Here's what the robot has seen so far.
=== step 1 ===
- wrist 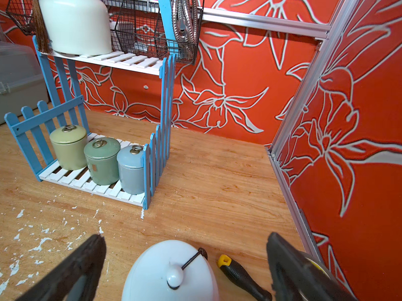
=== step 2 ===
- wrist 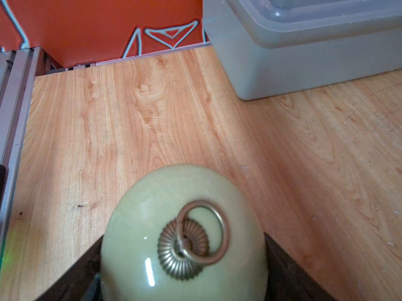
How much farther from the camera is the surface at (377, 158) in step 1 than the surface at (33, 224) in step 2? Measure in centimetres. 20.2 centimeters.
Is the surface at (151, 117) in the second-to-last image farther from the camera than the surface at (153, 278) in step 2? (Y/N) Y.
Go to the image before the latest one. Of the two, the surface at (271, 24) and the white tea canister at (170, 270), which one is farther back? The surface at (271, 24).
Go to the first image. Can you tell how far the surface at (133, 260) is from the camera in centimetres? 31.1 centimeters.
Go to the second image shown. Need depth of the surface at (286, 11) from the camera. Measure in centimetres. 15.7 centimeters.
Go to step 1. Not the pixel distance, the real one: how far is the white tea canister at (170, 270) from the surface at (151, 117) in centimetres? 65.2 centimeters.
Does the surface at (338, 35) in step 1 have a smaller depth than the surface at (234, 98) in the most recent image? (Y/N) N.
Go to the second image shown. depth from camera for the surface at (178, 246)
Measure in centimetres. 6.3 centimeters.
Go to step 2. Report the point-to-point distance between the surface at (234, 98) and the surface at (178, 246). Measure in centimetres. 23.1 centimeters.
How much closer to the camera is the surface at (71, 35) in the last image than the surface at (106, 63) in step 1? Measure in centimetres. 5.4 centimeters.
